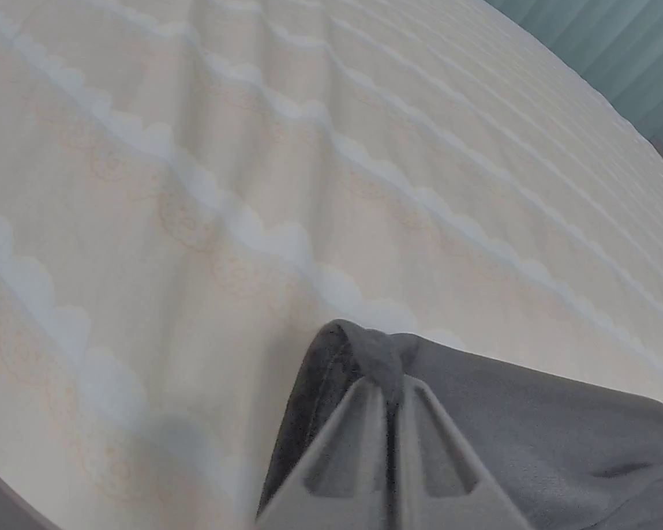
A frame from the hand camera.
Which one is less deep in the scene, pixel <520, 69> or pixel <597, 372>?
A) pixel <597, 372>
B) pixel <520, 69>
A) pixel <597, 372>
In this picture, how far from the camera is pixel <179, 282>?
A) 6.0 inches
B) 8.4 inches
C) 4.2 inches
C) 4.2 inches
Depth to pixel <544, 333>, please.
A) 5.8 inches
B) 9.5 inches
A) 5.8 inches
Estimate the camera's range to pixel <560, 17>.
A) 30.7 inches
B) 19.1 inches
A) 30.7 inches
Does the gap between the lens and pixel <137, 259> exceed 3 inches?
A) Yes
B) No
A) Yes
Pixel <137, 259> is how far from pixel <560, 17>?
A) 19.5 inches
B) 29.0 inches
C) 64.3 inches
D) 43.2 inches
C) 64.3 inches
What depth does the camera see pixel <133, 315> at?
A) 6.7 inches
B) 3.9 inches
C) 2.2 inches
B) 3.9 inches
